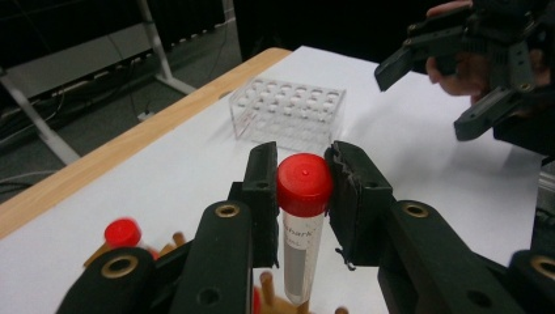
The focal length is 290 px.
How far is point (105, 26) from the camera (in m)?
1.63
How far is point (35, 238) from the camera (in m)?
0.34
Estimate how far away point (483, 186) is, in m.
0.36
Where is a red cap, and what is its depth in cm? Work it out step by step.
Position in the image: (305, 185)
Edge pixels: (304, 153), (304, 216)
Apparent span = 216 - 153 = 63 px
Physical span ≈ 2.1 cm
Depth = focal length × physical span / apparent span = 290 × 2.1 / 63 = 9.7 cm
